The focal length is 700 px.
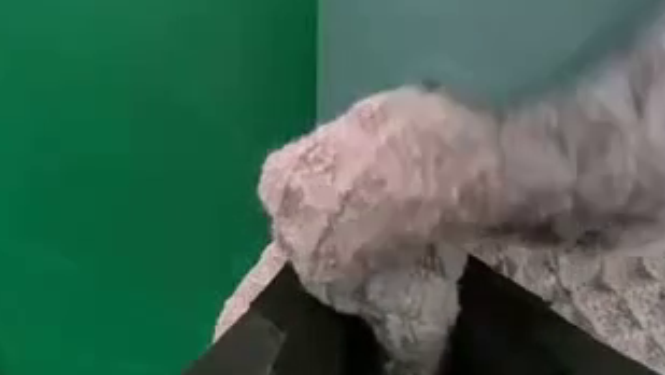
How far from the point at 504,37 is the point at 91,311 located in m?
0.15

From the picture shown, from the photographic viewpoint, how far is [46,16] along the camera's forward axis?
0.586 ft

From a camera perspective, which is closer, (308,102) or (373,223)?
(373,223)

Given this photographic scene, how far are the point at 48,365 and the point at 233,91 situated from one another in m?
0.11

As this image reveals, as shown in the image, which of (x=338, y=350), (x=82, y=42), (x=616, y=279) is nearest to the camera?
(x=338, y=350)

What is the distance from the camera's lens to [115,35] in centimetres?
18.1

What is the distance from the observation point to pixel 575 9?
0.16m

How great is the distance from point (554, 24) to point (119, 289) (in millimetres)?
148

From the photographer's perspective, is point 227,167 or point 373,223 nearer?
point 373,223

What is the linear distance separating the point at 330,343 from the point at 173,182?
140 mm

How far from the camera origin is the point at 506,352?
0.224 ft

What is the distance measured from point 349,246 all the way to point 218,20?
0.12 m

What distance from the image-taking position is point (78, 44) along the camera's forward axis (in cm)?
18.2

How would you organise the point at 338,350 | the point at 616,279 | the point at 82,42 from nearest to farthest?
the point at 338,350 → the point at 616,279 → the point at 82,42

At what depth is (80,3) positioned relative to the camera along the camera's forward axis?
0.18 metres

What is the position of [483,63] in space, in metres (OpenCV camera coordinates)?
(0.036, -0.030, 0.167)

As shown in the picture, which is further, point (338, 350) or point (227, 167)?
point (227, 167)

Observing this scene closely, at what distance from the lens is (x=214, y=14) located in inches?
7.03

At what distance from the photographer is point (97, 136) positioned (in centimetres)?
19.5

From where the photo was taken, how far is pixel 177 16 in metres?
0.18

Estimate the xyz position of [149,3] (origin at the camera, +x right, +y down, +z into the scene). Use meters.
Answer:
(-0.048, -0.048, 0.177)

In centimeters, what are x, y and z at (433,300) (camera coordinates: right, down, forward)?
(1.1, 1.3, 8.1)

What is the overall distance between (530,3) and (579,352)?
0.367 feet
